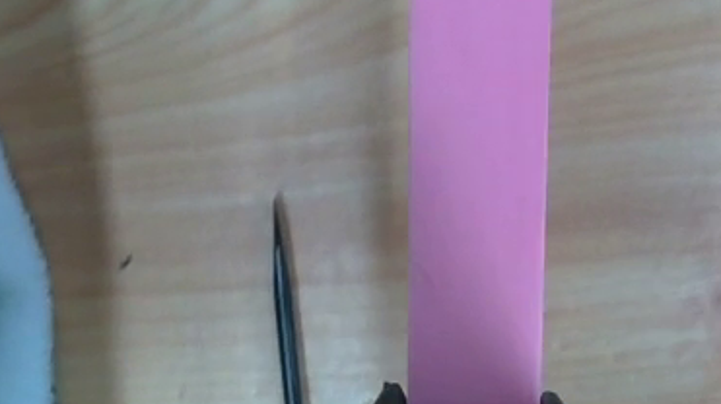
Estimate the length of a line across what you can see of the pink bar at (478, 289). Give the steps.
True span ≈ 1.9 cm
Endpoints: (409, 289), (543, 289)
Span in the image = 543 − 409 = 134 px
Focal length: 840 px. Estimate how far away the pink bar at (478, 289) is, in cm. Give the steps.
Distance = focal length × true span ÷ span in the image = 840 × 1.9 ÷ 134 = 11.9 cm
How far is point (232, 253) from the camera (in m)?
0.198
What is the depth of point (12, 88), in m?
0.186
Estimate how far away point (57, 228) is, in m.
0.194
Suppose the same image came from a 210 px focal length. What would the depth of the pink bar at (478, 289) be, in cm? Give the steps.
Distance = focal length × true span ÷ span in the image = 210 × 1.9 ÷ 134 = 3.0 cm
